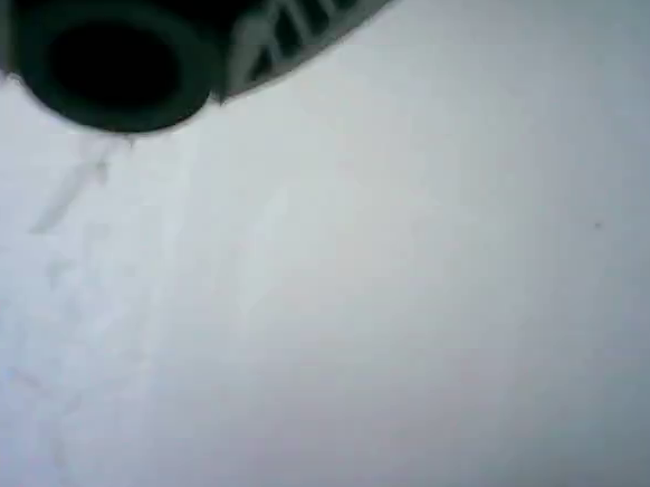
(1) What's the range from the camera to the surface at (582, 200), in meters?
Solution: 0.232 m.
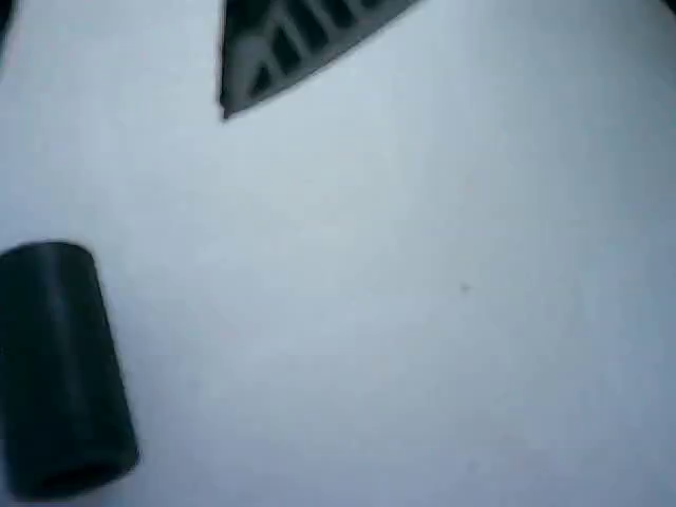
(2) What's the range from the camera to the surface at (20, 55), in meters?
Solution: 0.176 m.
